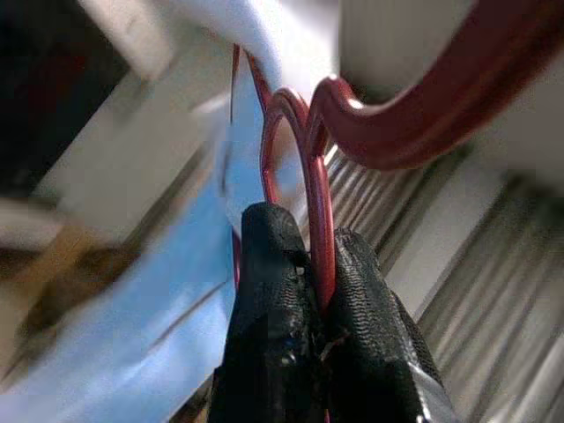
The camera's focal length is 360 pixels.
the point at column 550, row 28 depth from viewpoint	4.4 cm.
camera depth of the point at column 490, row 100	4.9 cm.
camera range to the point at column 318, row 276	6.8 cm.
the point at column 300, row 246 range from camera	7.4 cm.
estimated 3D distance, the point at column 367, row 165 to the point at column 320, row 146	1.4 cm.
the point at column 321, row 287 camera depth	6.7 cm.
